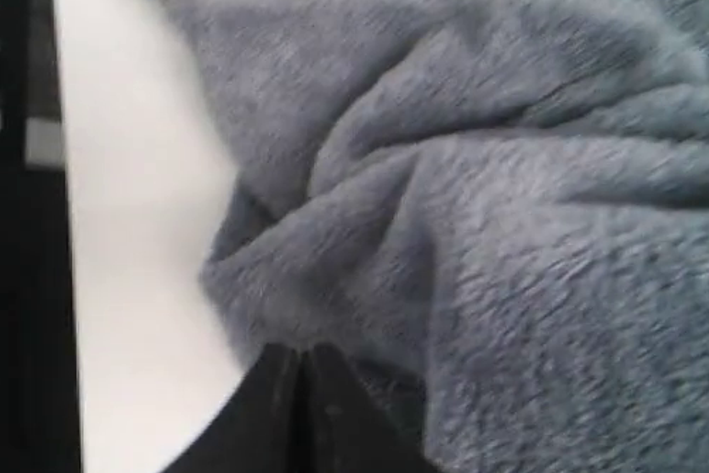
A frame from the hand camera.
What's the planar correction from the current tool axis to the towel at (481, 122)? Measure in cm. 5.7cm right, 3.2cm up
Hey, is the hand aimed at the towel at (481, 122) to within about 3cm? no
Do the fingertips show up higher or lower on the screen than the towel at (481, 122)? lower
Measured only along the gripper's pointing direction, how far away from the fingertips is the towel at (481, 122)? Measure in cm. 10.8cm
